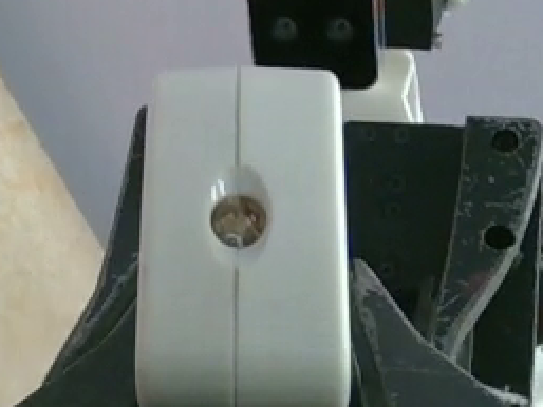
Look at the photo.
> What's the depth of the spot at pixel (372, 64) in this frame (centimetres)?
28.9
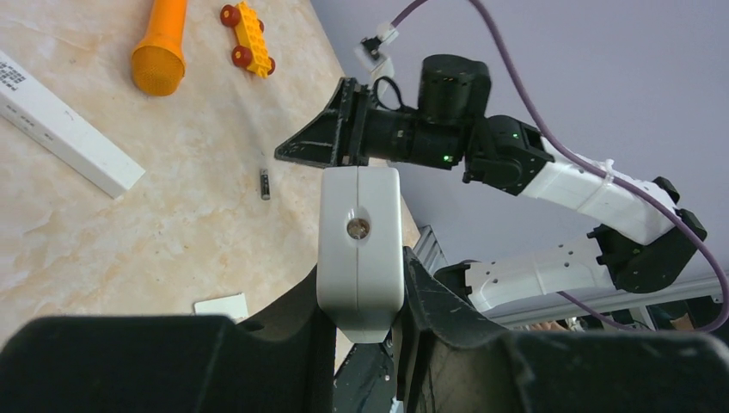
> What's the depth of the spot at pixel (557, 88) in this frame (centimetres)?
73.1
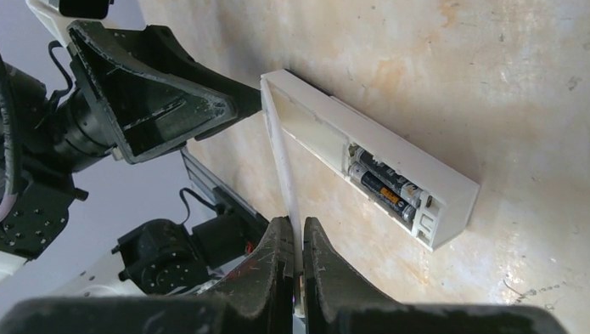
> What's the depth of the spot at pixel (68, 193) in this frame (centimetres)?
32.1
